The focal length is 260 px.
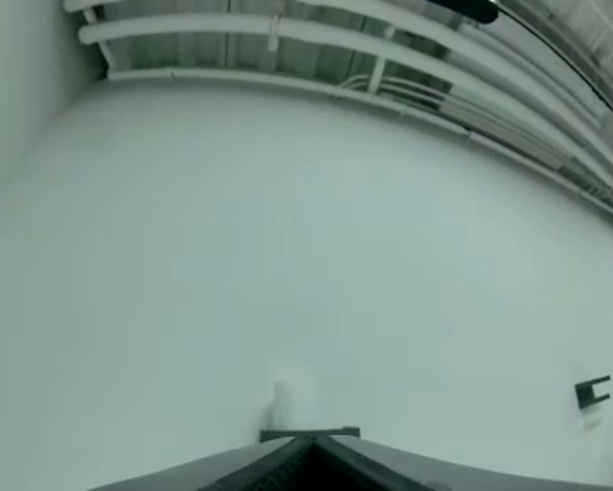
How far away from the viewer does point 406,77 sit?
4.448ft

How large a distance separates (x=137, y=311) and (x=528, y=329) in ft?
3.925

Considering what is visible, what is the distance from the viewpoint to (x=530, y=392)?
1.942 feet

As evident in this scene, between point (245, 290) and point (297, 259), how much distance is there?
167 millimetres

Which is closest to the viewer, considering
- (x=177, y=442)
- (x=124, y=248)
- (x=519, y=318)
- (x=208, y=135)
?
(x=177, y=442)

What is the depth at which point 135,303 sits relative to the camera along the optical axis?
1.751 ft

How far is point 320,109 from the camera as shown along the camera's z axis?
1.282 metres

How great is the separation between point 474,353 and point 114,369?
913 millimetres

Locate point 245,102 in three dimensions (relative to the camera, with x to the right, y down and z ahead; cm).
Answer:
(-27.7, -68.2, 120.1)

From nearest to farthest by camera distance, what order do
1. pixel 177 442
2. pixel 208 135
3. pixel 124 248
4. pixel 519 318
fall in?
pixel 177 442 < pixel 124 248 < pixel 519 318 < pixel 208 135

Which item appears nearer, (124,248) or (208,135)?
(124,248)

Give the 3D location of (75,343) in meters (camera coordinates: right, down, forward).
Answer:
(-0.516, 0.191, 0.442)

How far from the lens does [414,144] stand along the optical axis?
4.193ft

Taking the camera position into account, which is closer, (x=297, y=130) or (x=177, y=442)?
(x=177, y=442)

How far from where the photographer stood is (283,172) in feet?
3.017

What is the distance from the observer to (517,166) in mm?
1573

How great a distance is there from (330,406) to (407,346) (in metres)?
0.256

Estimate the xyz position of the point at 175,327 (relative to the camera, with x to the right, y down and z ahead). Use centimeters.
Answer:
(-28.9, 17.1, 51.9)

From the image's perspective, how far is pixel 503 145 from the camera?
145.4cm

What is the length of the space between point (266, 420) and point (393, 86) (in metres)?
1.603

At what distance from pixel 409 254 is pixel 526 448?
691mm

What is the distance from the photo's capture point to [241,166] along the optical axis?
897 millimetres

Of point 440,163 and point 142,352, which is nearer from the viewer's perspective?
point 142,352
